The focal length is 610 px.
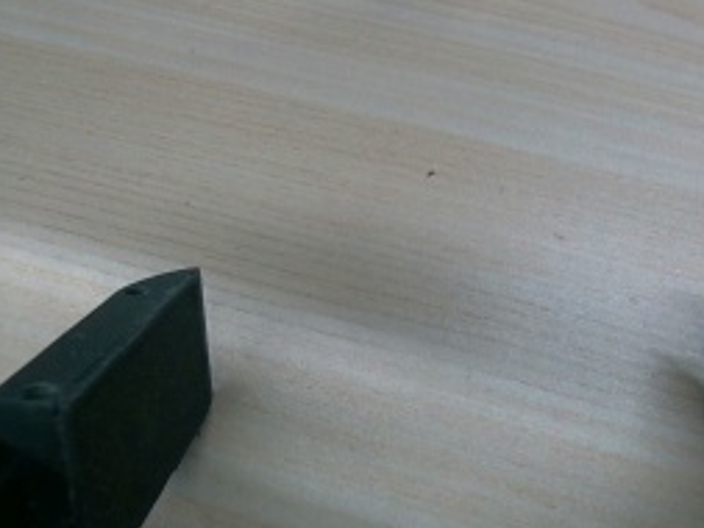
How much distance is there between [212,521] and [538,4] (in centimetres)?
13.3

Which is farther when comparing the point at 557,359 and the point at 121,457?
the point at 557,359

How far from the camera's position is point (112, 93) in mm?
139

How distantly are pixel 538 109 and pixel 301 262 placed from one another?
62 millimetres

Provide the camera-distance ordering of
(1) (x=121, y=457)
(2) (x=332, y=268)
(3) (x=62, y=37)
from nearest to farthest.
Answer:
(1) (x=121, y=457) → (2) (x=332, y=268) → (3) (x=62, y=37)

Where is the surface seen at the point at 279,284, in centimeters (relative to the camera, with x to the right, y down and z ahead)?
(-1.3, 0.4, 11.3)

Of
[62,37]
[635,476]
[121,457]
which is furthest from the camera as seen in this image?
[62,37]

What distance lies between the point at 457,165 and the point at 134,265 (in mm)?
66

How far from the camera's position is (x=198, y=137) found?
0.132 m

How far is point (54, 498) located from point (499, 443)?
0.209 feet

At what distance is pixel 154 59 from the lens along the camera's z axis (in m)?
0.144

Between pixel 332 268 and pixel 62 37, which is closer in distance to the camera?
pixel 332 268

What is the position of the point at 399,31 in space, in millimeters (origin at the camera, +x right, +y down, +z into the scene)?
(11, -55, 143)

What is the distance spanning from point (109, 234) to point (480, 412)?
7.8cm

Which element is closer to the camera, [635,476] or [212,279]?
[635,476]

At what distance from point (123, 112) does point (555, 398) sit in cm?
10.7

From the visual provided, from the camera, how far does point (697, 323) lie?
0.338 feet

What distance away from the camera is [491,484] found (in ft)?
0.307

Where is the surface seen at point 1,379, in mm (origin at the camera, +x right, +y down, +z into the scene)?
(-60, 20, 109)

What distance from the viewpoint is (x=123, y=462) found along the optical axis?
0.227 feet

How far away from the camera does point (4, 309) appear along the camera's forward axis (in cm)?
11.5

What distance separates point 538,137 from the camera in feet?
0.411

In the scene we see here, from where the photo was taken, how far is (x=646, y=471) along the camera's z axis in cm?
9.2
